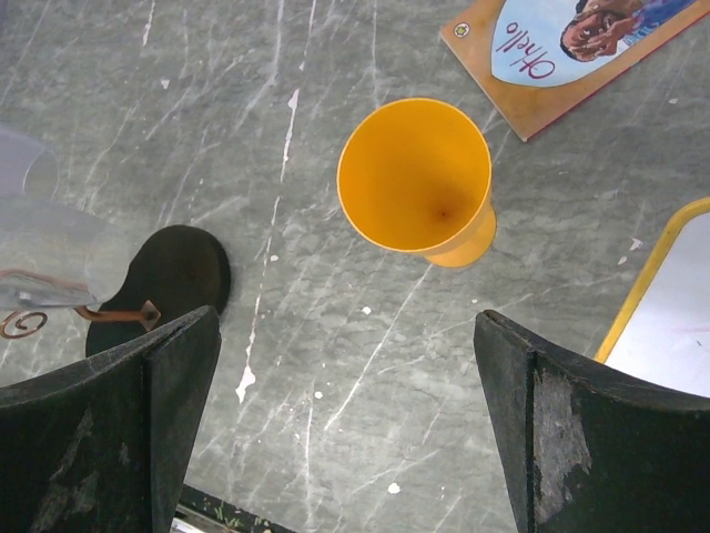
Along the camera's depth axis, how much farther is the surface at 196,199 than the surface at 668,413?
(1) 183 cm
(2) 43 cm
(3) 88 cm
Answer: (2)
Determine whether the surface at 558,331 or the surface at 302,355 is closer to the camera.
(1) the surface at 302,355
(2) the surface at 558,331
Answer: (2)
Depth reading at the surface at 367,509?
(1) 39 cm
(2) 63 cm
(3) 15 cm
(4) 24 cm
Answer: (1)
